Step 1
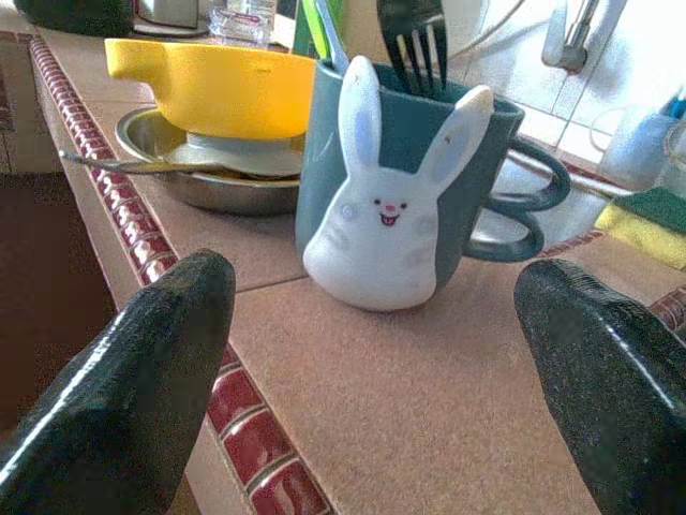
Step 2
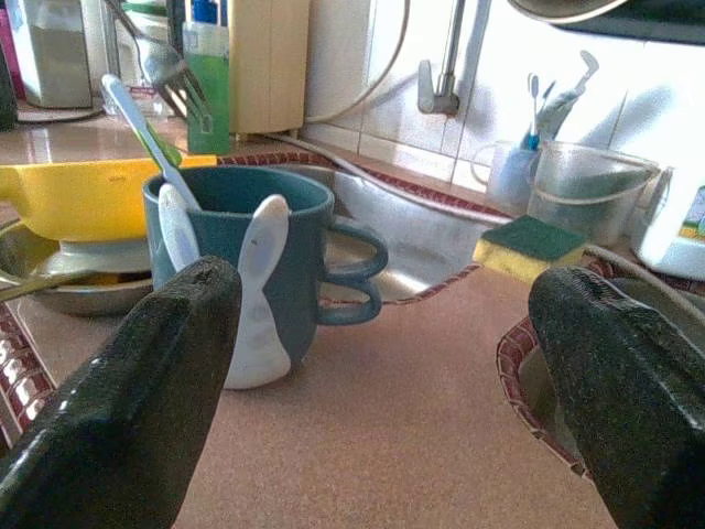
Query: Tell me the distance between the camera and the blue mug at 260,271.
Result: Around 17.9 centimetres
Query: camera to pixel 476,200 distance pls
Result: Around 57.1 centimetres
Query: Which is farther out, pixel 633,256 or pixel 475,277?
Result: Pixel 633,256
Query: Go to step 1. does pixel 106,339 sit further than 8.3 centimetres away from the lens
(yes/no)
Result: No
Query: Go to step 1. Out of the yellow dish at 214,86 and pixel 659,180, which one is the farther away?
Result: Pixel 659,180
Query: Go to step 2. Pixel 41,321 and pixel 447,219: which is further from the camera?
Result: Pixel 447,219
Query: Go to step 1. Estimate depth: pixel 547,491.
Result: Around 13.3 centimetres
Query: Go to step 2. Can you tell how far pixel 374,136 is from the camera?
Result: Around 72.4 centimetres
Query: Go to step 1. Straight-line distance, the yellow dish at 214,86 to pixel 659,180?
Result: Around 42.0 centimetres
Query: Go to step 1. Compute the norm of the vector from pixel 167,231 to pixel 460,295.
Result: Around 15.3 centimetres
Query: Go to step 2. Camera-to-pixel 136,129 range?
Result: Around 19.5 centimetres
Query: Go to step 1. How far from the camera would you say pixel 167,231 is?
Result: Around 22.0 centimetres
